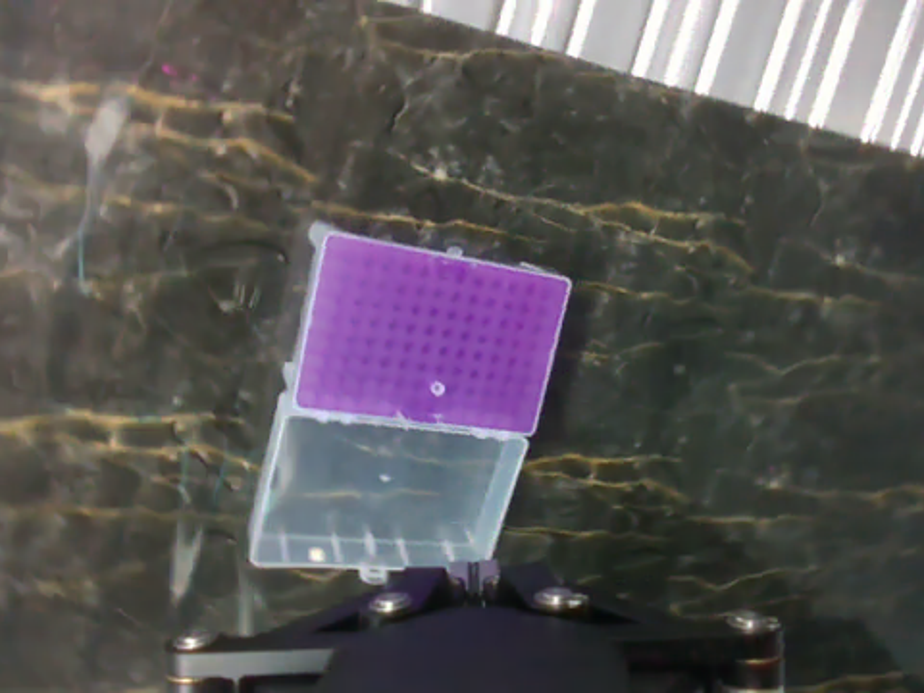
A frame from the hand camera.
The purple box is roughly 8.0 cm across.
